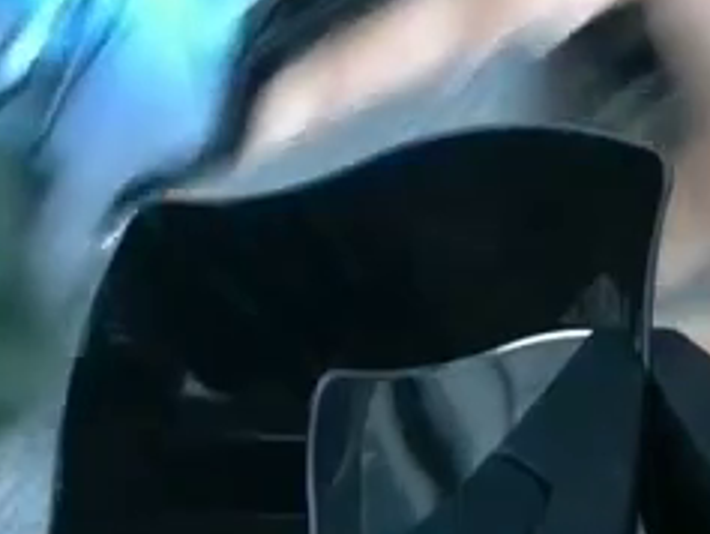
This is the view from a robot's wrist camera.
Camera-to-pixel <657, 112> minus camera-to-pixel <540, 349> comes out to 0.281 m.
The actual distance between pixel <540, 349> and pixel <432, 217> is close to 0.023 m.
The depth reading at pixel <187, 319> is 0.139 m.
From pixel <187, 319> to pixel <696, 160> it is 0.296 m.
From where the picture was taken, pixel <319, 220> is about 0.133 m away.
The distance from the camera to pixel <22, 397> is 0.405 m.
